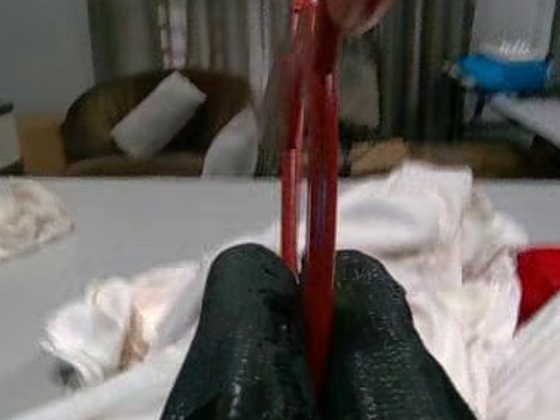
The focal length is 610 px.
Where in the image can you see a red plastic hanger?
(309, 146)

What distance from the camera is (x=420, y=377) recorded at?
0.219 ft

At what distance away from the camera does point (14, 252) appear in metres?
0.641

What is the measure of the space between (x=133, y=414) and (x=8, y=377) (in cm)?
15.3

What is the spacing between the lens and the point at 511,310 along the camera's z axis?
1.388 feet

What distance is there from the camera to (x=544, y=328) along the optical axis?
1.222 feet

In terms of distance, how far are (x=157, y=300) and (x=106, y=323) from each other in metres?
0.048

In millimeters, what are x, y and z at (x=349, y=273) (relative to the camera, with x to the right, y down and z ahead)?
(9, 9, 84)

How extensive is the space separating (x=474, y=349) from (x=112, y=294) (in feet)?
0.825

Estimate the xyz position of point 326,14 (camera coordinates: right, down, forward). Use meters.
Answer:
(0.005, -0.023, 0.070)

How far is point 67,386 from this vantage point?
1.341ft

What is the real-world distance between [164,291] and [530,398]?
25.9 cm

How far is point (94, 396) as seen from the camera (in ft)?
1.116

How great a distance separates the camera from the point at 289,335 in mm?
71

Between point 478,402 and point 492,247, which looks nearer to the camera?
point 478,402

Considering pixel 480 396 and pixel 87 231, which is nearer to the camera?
pixel 480 396

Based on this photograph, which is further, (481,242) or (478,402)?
(481,242)

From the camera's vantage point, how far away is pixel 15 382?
42.4 centimetres
